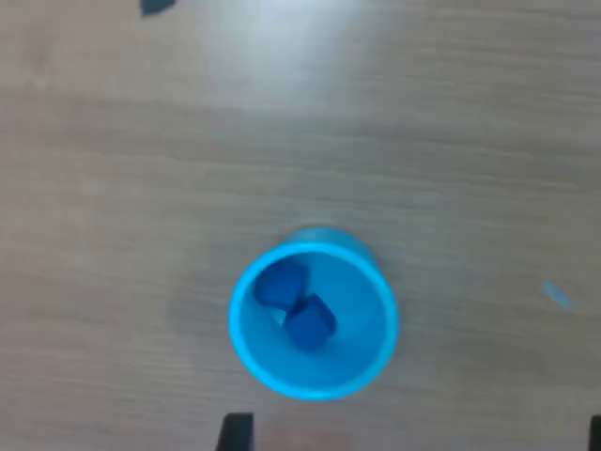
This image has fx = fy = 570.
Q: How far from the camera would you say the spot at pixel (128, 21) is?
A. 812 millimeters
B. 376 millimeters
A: B
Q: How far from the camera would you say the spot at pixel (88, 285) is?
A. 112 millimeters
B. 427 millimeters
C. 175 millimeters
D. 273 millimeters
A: B
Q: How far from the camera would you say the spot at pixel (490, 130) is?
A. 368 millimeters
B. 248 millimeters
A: A
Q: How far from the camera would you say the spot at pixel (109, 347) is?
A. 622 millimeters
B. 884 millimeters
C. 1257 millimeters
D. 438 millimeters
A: D
